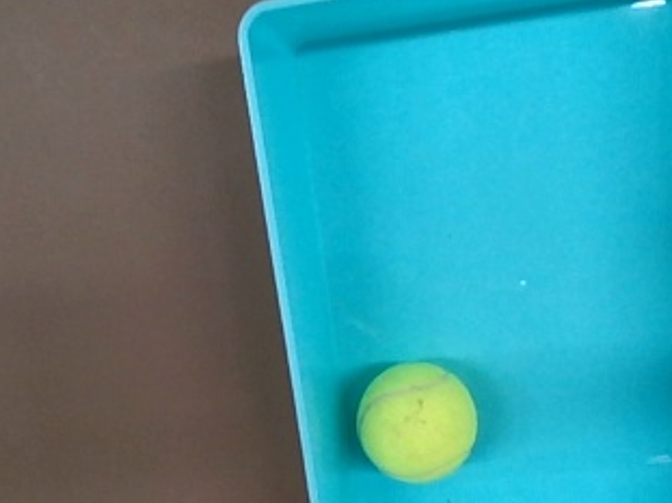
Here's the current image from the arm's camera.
Question: How far into the scene is the blue bin @ <294, 288>, counting from the camera? Spell it out.
Answer: forty-one centimetres

Question: i need the depth for point <59, 210>
Spell it out.
Answer: forty-nine centimetres

Question: what is distance of point <545, 18> to the camera
Spell it out.
Answer: forty-five centimetres

Question: Camera-to-point <143, 234> range? Spell it out.
Answer: forty-nine centimetres

Question: Can you tell how far point <102, 270> is from the camera? Spell it out.
Answer: fifty centimetres

Question: What's the spatial distance between the blue bin @ <294, 288> and point <59, 210>? Spell it out.
Answer: seventeen centimetres

Question: Range to point <227, 238>? Spell it out.
Answer: forty-nine centimetres

